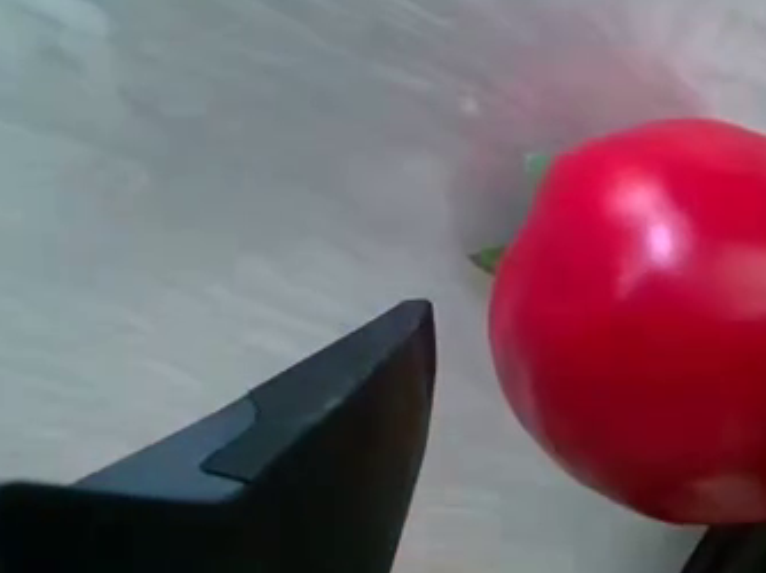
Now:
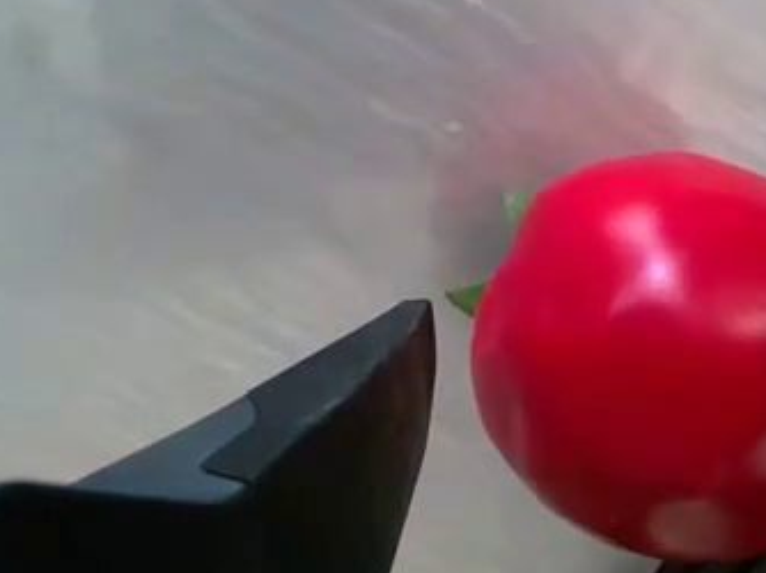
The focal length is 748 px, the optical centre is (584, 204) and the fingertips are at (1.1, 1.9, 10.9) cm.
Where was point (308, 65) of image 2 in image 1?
[323, 51]
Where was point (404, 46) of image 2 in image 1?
[418, 26]
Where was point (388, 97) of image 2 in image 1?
[406, 78]
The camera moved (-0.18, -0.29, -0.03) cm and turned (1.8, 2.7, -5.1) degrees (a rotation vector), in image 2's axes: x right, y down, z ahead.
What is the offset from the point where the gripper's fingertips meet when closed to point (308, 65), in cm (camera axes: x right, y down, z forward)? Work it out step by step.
Same point in image 1: (323, 51)
Lens distortion: small
With the camera's turn undone = (323, 51) rotated by (-1.8, -2.7, 5.1) degrees = (299, 49)
Disparity in y = 49 - 65 = -16 px
Pixels from centre = 49 - 204 = -155 px
Depth = (focal length × move down - pixels from centre × move ahead) / disparity = (748 × (-0.29) - (-155) × (-0.03)) / (-16) = (-216.92 - 4.65) / (-16) = -221.57 / (-16) = 13.8 cm
Right of the camera = (x - centre x) × depth / focal length = (308 - 584) × 13.8 / 748 = -5.1 cm
Down from the camera = (y - centre y) × depth / focal length = (65 - 204) × 13.8 / 748 = -2.6 cm
From the fingertips = (right, down, depth) - fingertips = (-5.1, -2.6, 13.8) - (1.1, 1.9, 10.9) = (-6.2, -4.5, 2.9) cm
Is that point where the fingertips would close? no
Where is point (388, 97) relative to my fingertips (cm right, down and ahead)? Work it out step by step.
Same point in image 1: (406, 78)
Lens distortion: small, but the parallax is too slight for a reliable depth
Depth by eye ≈ 14.2 cm
Right of the camera = (x - centre x) × depth / focal length = (388 - 584) × 14.2 / 748 = -3.7 cm
Down from the camera = (y - centre y) × depth / focal length = (97 - 204) × 14.2 / 748 = -2.0 cm
From the fingertips = (right, down, depth) - fingertips = (-3.7, -2.0, 14.2) - (1.1, 1.9, 10.9) = (-4.8, -3.9, 3.3) cm
Is that point where the fingertips would close? no
